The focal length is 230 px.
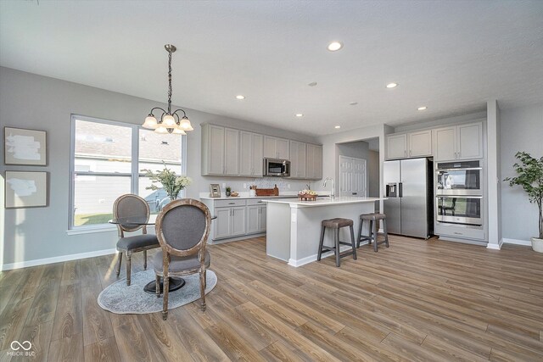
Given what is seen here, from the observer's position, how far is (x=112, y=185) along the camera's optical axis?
405 centimetres

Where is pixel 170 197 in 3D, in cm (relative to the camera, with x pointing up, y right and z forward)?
(-18, -115, 265)

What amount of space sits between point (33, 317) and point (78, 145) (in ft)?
8.89

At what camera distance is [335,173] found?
6895 millimetres

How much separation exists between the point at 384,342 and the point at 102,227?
170 inches

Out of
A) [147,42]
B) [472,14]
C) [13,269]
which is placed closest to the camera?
[472,14]

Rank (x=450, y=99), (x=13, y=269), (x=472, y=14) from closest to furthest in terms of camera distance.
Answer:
(x=472, y=14) → (x=13, y=269) → (x=450, y=99)

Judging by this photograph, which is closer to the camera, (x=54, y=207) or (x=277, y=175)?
(x=54, y=207)

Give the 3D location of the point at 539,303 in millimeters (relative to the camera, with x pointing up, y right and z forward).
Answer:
(-1212, 2636, 2277)

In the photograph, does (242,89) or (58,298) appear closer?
(58,298)

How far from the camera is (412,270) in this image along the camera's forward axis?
321cm

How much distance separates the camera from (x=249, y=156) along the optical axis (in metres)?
5.53

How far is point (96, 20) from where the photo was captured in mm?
2271

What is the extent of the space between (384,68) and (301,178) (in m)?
4.03

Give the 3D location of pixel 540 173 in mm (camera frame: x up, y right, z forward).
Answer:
(136, 4810, 4129)

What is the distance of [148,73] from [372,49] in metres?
3.01

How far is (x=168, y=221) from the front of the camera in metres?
2.05

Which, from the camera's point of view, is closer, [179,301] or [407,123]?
[179,301]

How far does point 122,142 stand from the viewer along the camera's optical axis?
4156 mm

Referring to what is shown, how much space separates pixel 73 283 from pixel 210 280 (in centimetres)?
160

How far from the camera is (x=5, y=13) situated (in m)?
2.16

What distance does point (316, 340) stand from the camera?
5.76 ft

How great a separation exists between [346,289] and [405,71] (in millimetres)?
2996
